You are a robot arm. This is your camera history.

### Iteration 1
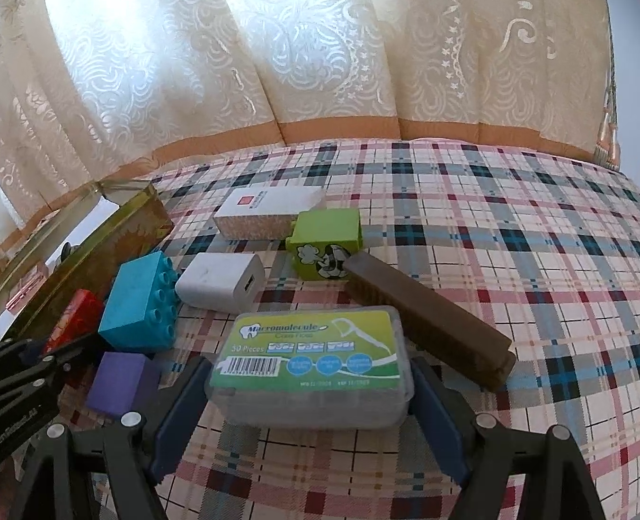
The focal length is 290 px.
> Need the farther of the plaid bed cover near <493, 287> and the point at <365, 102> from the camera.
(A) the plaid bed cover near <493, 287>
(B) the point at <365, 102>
(B) the point at <365, 102>
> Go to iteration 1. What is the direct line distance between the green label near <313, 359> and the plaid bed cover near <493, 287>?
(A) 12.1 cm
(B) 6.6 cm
(A) 12.1 cm
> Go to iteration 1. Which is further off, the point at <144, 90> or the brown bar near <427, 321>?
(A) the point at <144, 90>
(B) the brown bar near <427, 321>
(A) the point at <144, 90>

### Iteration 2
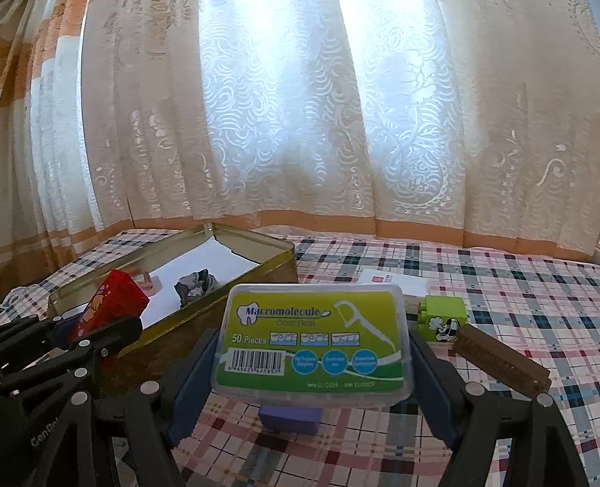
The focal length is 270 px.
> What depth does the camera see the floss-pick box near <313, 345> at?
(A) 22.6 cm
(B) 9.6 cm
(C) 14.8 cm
(B) 9.6 cm
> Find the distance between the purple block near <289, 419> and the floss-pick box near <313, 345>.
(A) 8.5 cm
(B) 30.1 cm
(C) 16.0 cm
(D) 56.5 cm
(A) 8.5 cm
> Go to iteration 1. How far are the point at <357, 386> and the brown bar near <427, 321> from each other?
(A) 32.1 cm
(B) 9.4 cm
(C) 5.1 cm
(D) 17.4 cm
(C) 5.1 cm
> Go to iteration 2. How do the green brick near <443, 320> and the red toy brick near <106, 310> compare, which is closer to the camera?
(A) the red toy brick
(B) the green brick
(A) the red toy brick

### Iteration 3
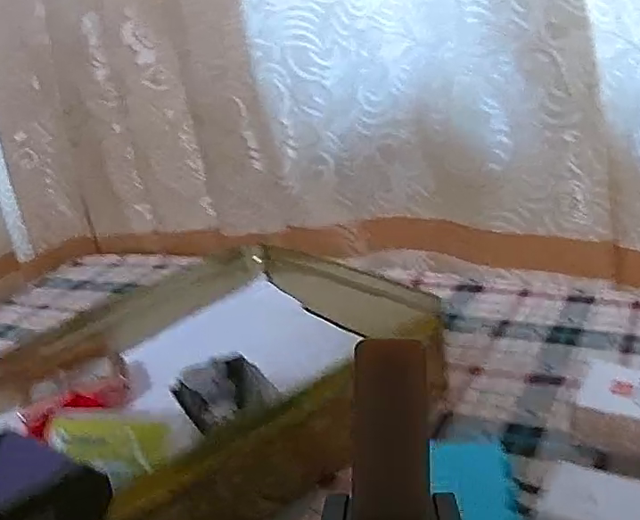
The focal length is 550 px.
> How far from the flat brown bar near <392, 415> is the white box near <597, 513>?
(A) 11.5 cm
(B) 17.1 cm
(A) 11.5 cm

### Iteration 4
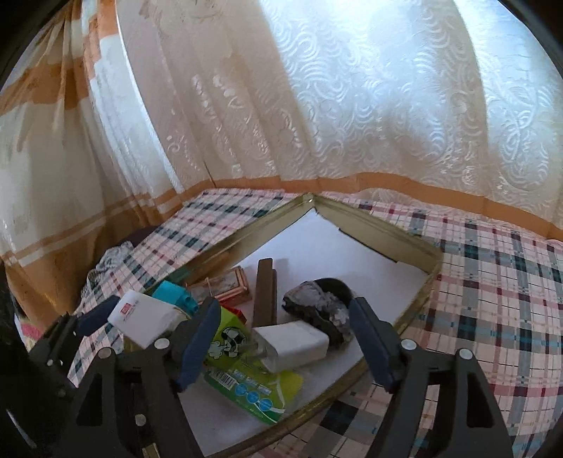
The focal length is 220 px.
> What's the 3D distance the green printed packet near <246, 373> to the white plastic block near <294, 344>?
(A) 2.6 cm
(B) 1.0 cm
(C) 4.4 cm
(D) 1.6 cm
(C) 4.4 cm
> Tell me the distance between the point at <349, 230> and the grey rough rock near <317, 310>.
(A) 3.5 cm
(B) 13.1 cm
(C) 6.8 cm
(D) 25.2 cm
(B) 13.1 cm
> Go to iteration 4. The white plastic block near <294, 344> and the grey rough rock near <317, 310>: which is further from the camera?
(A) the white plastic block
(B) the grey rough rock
(B) the grey rough rock
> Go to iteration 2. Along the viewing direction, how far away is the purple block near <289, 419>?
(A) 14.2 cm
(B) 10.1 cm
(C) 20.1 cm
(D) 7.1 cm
(A) 14.2 cm
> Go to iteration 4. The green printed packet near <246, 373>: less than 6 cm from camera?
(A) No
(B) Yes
(A) No
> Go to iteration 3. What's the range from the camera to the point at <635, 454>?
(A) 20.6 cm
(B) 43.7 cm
(A) 20.6 cm
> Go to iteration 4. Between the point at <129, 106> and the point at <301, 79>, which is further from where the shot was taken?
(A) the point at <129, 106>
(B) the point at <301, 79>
(A) the point at <129, 106>
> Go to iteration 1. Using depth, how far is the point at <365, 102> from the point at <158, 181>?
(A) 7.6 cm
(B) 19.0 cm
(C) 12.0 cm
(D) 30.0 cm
(D) 30.0 cm
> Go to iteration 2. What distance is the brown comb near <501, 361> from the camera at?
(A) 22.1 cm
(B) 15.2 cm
(B) 15.2 cm
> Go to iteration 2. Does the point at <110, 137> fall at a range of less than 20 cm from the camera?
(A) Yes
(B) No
(B) No
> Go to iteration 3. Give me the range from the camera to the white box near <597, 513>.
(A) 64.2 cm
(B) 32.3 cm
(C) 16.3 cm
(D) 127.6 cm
(C) 16.3 cm
